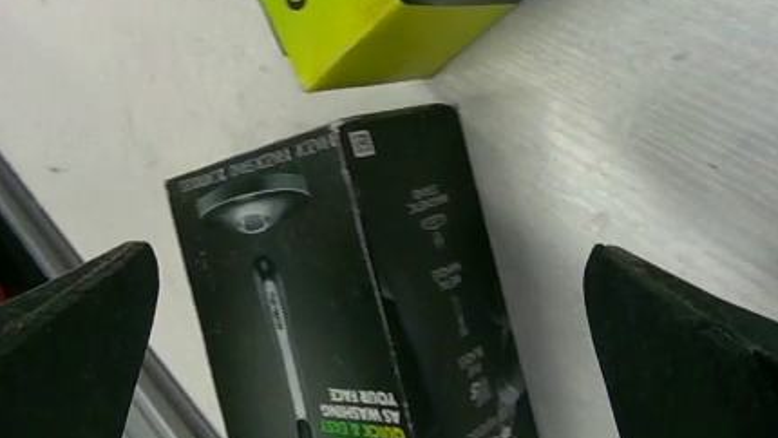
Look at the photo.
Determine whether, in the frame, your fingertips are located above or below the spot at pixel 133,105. below
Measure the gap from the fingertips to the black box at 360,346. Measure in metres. ~0.061 m
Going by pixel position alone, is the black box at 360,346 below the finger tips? yes
